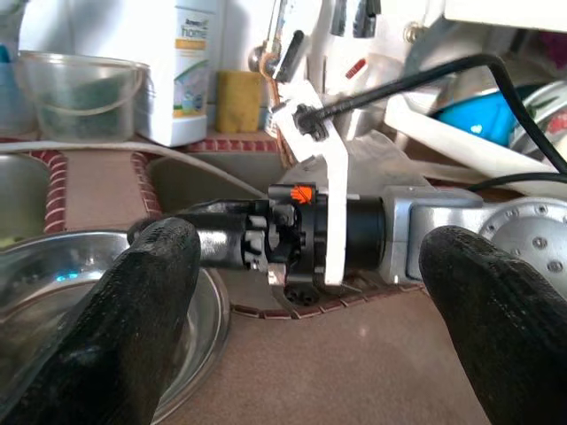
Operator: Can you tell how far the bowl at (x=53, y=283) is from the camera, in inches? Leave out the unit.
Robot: 8.4
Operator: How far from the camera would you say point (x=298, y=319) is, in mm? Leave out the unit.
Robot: 237
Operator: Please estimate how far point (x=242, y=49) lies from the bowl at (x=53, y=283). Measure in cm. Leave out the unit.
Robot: 44.7
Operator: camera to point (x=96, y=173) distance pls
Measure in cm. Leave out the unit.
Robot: 36.9
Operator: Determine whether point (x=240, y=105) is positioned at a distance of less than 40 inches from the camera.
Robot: Yes
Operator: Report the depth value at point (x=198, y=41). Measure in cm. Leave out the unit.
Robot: 43.0
